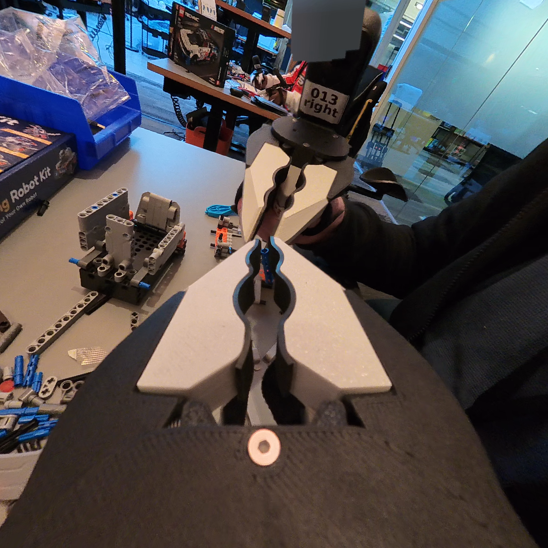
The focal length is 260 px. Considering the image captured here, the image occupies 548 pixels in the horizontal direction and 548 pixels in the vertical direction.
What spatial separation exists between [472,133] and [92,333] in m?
3.00

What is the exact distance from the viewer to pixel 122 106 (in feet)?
1.62

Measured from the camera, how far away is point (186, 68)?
147.4 cm

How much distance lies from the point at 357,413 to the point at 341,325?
0.088 ft

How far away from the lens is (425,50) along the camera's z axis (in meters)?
2.98

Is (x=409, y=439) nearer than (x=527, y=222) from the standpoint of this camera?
Yes

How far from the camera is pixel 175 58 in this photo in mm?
1494

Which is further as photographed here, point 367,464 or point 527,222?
point 527,222

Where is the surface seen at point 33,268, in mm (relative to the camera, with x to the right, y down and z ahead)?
(-241, -7, 251)

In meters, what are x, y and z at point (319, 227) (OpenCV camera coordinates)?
(0.048, -0.049, 0.273)

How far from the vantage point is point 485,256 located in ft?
0.90

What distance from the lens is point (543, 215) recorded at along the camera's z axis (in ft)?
0.82

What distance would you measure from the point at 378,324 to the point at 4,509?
0.23 m

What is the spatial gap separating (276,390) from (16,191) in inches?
13.26

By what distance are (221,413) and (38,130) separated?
41.1 centimetres

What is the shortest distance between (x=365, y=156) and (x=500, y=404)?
14.092ft

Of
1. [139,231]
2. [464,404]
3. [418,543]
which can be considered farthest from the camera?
[139,231]

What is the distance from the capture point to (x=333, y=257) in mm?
367

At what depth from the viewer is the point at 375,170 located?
2.080ft

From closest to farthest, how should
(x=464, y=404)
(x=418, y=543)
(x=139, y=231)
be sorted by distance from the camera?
(x=418, y=543) < (x=464, y=404) < (x=139, y=231)

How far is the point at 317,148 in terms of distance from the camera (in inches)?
8.55

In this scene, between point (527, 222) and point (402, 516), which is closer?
point (402, 516)

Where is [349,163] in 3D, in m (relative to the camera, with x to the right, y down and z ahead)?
(0.064, -0.096, 0.223)
